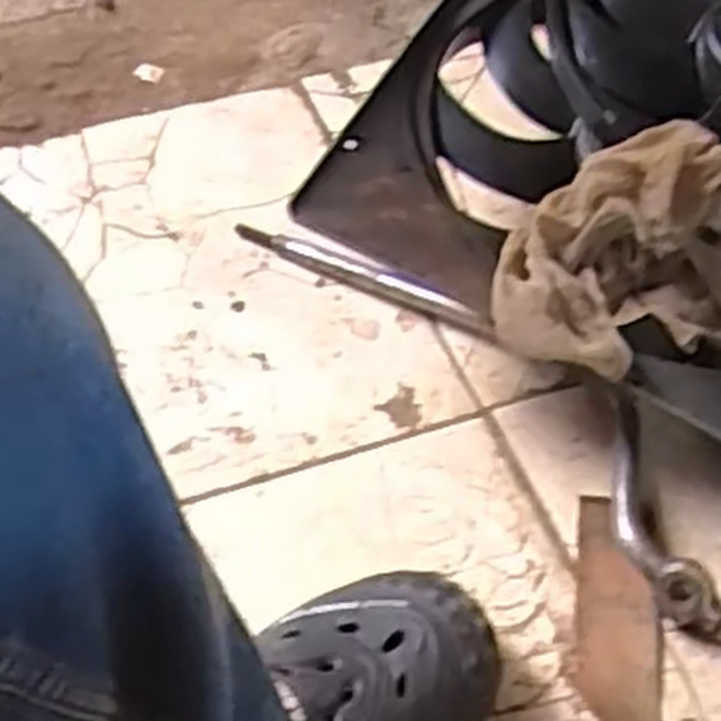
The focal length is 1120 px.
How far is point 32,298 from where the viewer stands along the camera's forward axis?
0.273m

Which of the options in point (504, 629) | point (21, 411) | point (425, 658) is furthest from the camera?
point (504, 629)

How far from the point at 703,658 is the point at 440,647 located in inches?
6.38

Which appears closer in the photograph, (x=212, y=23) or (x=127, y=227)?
(x=127, y=227)

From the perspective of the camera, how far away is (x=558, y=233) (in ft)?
2.337

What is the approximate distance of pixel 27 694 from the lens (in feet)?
1.098

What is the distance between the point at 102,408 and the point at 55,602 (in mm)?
57

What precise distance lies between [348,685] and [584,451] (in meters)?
0.243

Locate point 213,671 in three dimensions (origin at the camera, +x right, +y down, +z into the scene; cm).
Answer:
(-5.0, 10.7, 39.3)

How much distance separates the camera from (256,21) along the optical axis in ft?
3.291

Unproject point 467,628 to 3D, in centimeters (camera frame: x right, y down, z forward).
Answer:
(5.7, 14.0, 59.5)

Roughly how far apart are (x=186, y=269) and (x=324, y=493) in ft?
0.709

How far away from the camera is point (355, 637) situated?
58.7 cm

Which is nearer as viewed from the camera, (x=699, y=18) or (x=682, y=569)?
(x=682, y=569)

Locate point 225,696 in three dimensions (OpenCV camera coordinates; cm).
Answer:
(-4.7, 11.8, 40.2)

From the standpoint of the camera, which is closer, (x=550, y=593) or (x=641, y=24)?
(x=550, y=593)

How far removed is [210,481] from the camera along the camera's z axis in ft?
2.354

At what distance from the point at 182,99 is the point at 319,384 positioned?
1.061 feet

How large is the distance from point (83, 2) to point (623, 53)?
1.591ft

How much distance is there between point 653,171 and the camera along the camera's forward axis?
0.684 meters

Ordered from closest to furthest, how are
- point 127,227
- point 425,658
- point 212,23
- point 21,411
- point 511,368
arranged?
point 21,411 < point 425,658 < point 511,368 < point 127,227 < point 212,23

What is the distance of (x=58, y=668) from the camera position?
33.8 centimetres

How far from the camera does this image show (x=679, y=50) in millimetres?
781
